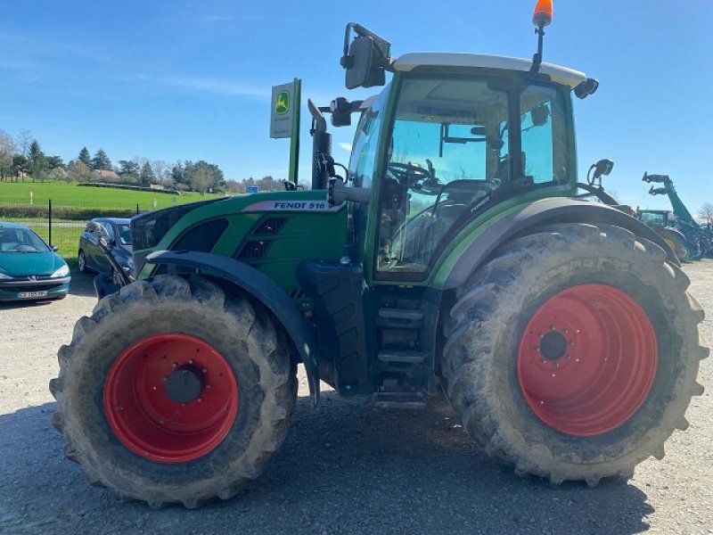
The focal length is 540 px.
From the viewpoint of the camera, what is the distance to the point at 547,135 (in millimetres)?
3783

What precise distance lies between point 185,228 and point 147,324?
0.86 meters

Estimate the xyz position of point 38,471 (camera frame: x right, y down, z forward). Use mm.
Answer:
(-2017, 1293, 3398)

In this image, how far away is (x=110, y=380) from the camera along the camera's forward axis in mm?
3074

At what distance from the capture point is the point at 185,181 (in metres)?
60.7

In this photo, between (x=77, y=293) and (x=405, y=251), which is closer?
(x=405, y=251)

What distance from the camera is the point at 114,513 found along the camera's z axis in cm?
293

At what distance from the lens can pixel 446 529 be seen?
283cm

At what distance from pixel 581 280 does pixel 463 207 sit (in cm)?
90

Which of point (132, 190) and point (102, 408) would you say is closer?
point (102, 408)

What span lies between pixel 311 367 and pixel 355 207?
1.34 metres

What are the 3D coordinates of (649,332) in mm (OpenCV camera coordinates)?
(1844, 407, 3371)

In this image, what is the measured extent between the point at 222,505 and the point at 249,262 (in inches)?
61.2

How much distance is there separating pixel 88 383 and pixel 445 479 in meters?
2.20

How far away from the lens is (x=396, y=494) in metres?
3.17

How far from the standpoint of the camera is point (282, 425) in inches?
119

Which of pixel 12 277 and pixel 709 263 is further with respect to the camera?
pixel 709 263

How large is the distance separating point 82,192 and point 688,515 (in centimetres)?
6373

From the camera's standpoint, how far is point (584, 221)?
138 inches

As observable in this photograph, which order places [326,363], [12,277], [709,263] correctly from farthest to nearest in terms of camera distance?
[709,263]
[12,277]
[326,363]

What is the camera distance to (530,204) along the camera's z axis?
345 cm

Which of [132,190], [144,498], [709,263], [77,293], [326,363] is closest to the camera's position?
[144,498]

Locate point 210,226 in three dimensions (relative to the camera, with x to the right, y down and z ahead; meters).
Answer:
(-1.01, -0.29, 3.69)
